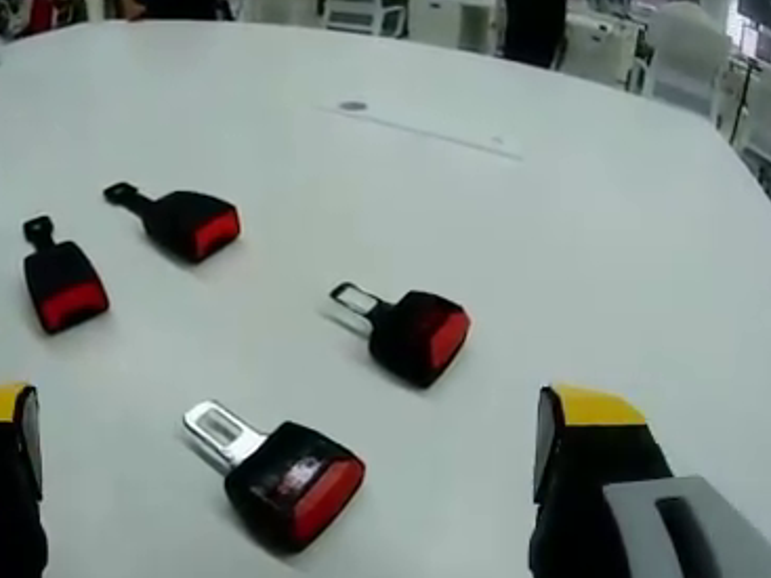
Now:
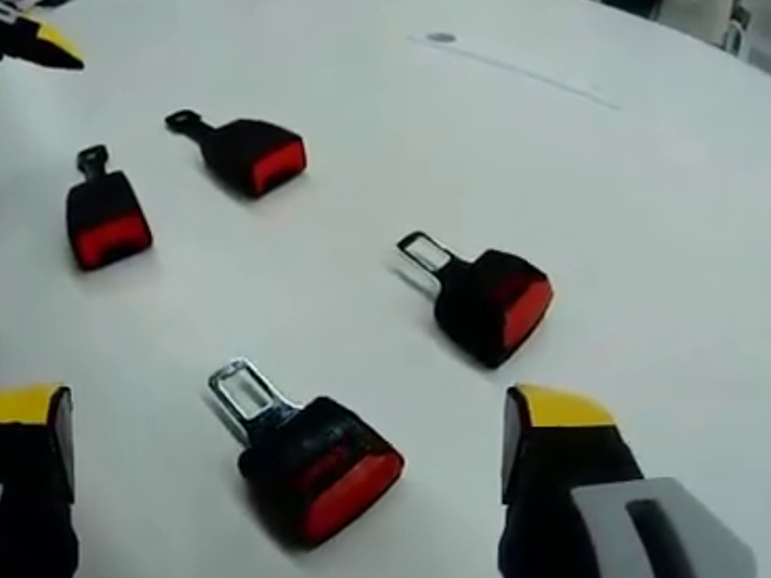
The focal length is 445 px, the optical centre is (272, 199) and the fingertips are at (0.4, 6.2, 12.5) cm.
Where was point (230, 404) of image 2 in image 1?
[204, 439]
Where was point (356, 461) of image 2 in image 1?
[326, 469]
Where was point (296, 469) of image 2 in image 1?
[276, 483]
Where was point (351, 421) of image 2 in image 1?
[317, 438]
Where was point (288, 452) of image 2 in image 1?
[267, 470]
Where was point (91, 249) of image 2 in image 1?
[54, 313]
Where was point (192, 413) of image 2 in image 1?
[169, 450]
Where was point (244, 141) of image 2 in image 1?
[183, 211]
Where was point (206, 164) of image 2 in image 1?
[148, 233]
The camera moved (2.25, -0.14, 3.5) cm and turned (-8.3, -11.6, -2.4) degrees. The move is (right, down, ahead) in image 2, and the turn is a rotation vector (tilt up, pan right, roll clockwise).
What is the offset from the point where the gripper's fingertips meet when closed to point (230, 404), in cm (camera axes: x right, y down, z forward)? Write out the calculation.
In image 1: (204, 439)
Lens distortion: too large to triangulate
Depth ≈ 18.3 cm
Right of the camera ≈ -1.9 cm
Down from the camera ≈ 9.2 cm
Offset = (right, down, depth) − fingertips = (-1.9, 9.2, 18.3) − (0.4, 6.2, 12.5) = (-2.3, 3.0, 5.8) cm
Between the fingers? no
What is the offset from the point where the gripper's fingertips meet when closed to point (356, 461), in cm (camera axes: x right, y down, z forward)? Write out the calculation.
In image 1: (326, 469)
Lens distortion: too large to triangulate
Depth ≈ 13.9 cm
Right of the camera ≈ 3.0 cm
Down from the camera ≈ 9.5 cm
Offset = (right, down, depth) − fingertips = (3.0, 9.5, 13.9) − (0.4, 6.2, 12.5) = (2.6, 3.3, 1.4) cm
Between the fingers? no
